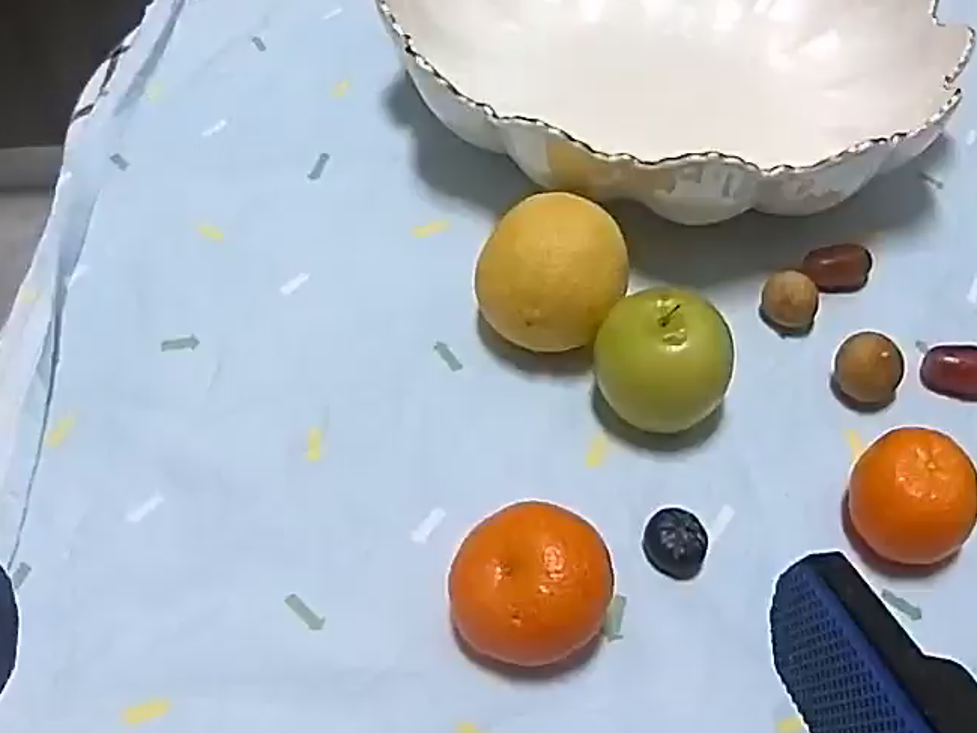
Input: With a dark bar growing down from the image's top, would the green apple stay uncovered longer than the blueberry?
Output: no
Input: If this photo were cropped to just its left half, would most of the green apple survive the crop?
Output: no
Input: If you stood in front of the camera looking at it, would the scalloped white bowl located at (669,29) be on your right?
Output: no
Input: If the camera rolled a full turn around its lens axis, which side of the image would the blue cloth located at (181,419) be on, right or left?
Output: left
